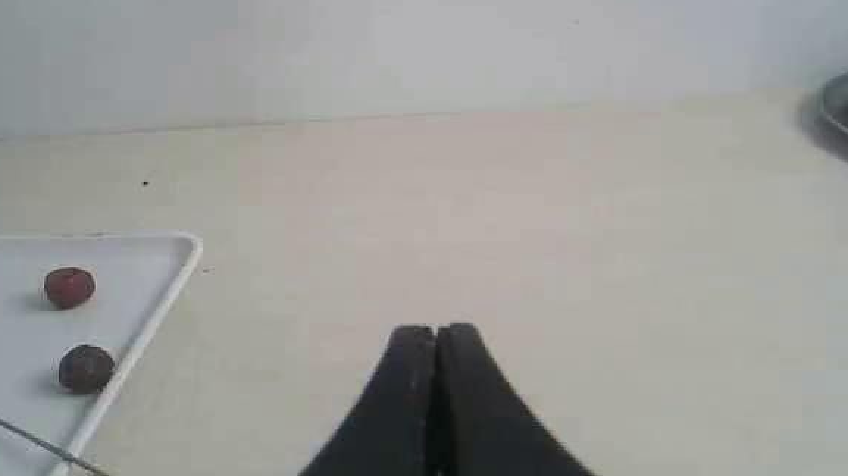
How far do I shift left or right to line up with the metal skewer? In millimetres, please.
left: 181 mm
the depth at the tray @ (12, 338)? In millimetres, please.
roughly 437 mm
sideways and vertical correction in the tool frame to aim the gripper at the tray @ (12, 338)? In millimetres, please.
left: 244 mm / down: 170 mm
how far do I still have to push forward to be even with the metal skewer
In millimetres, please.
roughly 188 mm
